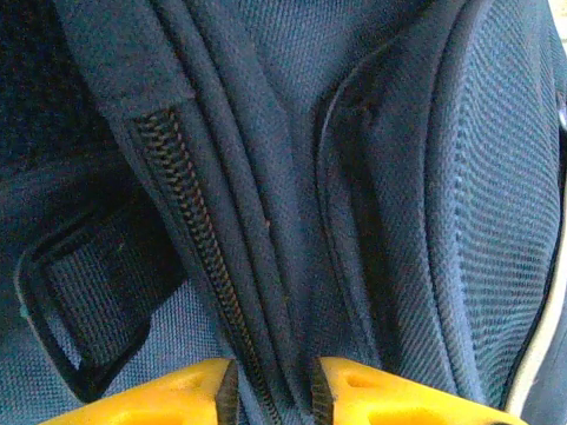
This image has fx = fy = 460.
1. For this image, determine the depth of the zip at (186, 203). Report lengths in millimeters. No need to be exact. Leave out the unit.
85
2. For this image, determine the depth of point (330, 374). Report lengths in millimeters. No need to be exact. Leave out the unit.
80
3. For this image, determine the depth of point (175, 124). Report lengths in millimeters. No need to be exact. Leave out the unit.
82
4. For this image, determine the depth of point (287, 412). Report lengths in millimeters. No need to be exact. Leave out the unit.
100
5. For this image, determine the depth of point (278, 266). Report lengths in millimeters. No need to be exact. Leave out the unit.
97
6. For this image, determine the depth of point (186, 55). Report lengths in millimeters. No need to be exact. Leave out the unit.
81
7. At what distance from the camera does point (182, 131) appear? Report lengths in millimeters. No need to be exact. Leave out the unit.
82
